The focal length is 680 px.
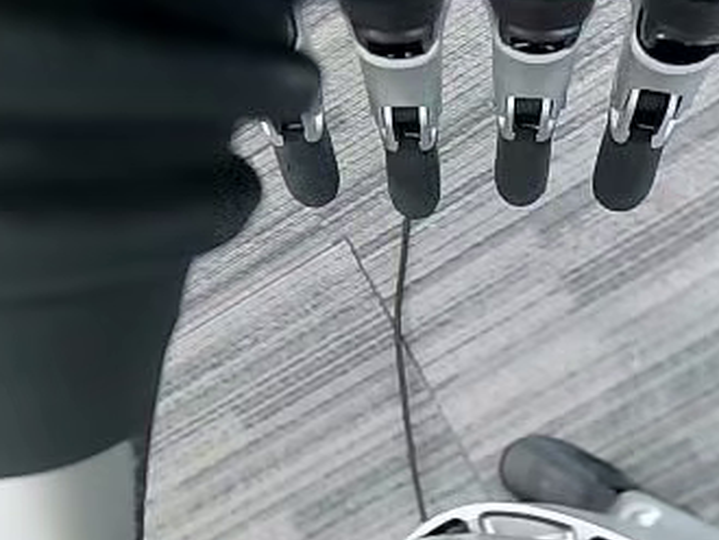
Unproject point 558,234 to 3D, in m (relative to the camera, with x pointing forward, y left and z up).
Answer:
(0.591, -0.173, 0.031)

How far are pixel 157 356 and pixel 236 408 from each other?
1.919ft

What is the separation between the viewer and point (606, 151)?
6.45 inches

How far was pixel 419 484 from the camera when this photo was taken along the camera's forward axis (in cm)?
58.7

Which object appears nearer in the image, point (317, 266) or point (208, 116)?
point (208, 116)

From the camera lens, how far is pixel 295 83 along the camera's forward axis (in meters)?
0.073

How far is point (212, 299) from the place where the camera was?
2.168 ft

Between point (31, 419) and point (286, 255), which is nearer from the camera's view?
point (31, 419)

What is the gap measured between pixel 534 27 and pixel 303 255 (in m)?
0.530

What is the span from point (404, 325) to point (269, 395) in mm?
143

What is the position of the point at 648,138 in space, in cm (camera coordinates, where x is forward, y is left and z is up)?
(15.5, -6.5, 2.9)

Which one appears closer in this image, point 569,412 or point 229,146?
point 229,146

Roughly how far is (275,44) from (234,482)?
0.613 meters

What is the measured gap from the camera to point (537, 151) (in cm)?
17.5

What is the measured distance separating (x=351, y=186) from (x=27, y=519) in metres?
0.589

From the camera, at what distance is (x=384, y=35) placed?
0.130 metres

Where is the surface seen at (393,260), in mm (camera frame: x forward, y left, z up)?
(626, -31, 8)

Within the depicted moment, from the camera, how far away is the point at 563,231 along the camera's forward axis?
590 mm

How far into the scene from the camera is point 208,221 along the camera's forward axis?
2.58 inches

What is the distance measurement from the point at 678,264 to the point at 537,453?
7.76 inches

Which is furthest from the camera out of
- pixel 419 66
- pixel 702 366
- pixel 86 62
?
pixel 702 366

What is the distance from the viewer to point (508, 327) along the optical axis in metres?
0.588

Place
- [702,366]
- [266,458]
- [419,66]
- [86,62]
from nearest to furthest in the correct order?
[86,62]
[419,66]
[702,366]
[266,458]
